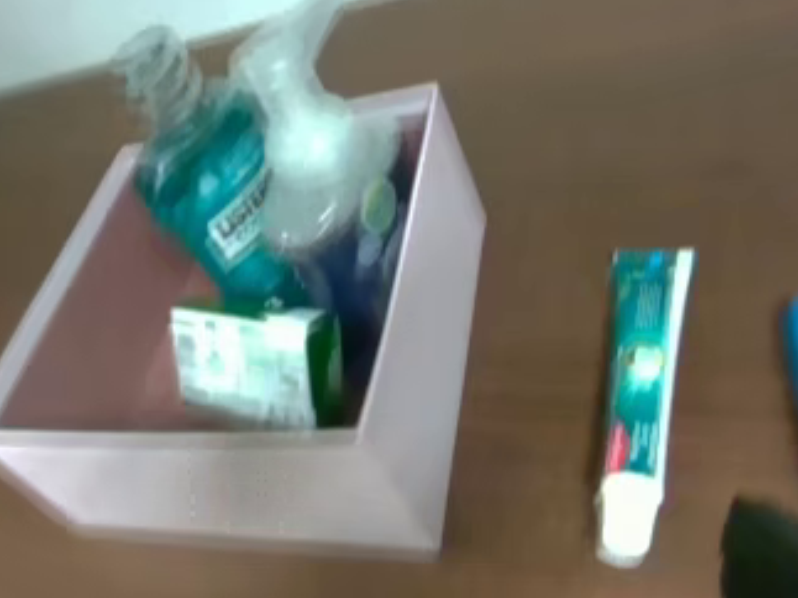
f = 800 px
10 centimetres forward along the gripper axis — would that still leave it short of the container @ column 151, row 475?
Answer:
yes
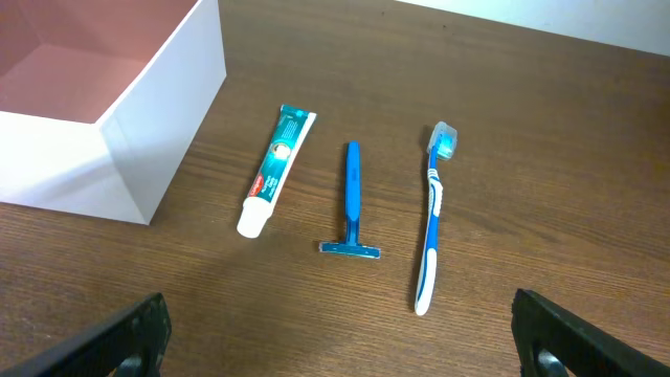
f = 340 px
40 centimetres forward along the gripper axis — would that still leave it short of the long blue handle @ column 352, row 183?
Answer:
no
